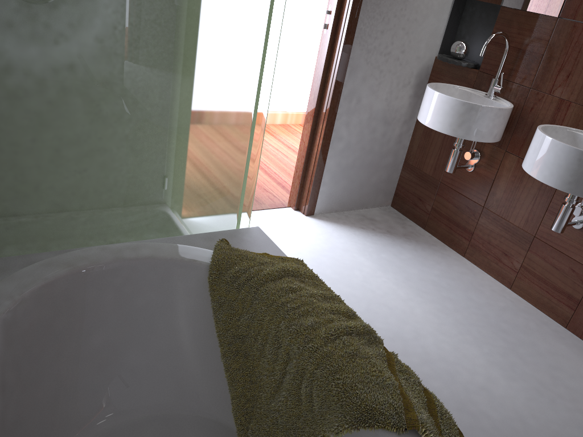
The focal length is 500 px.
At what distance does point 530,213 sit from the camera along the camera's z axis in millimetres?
2451

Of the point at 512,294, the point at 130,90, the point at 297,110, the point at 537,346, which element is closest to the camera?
the point at 130,90

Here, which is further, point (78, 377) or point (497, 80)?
point (497, 80)

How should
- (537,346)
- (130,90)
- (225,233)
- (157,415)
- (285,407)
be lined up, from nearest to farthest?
(285,407) → (130,90) → (157,415) → (225,233) → (537,346)

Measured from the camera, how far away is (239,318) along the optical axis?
1.35m

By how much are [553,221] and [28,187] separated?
2179 mm

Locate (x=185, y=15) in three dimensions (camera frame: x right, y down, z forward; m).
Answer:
(-0.27, -0.52, 1.30)

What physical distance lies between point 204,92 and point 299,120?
3.14 m

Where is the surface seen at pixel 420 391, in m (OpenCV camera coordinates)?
(0.29, 0.39, 1.13)

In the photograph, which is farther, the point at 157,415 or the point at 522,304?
the point at 522,304

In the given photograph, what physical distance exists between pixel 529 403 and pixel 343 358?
112cm

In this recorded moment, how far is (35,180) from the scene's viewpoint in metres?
1.30

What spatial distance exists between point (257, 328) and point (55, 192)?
648 millimetres

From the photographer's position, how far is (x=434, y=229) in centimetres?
298

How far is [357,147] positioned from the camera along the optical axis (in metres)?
2.87

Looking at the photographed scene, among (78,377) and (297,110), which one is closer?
(78,377)

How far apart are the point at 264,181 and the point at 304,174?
0.45 metres

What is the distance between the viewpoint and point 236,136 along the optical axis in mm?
1550

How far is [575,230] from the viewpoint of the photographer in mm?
2276

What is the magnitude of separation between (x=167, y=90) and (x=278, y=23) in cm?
37

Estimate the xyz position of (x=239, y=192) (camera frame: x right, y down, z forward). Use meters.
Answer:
(-0.17, -0.09, 1.66)

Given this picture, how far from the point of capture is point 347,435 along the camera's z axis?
1.10 m

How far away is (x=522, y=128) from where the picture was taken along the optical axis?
245 cm
